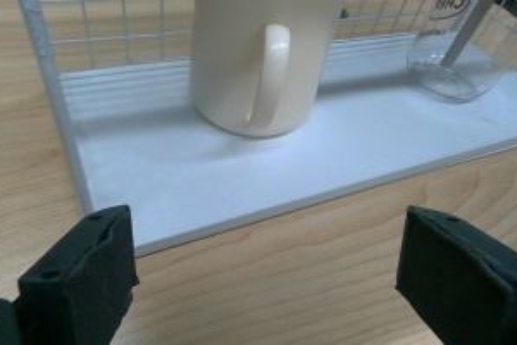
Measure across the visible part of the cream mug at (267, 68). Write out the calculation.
Real size ≈ 7.7 cm
Edge pixels: (192, 68), (323, 68)
Size in the image = 323 - 192 = 131 px
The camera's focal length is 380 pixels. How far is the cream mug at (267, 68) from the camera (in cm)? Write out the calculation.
Depth = focal length * real size / size in the image = 380 * 7.7 / 131 = 22.3 cm
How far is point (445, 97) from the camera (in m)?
0.296
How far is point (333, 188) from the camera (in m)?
0.223
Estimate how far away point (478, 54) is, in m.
0.260
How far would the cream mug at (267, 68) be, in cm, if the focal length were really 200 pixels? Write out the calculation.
Depth = focal length * real size / size in the image = 200 * 7.7 / 131 = 11.8 cm
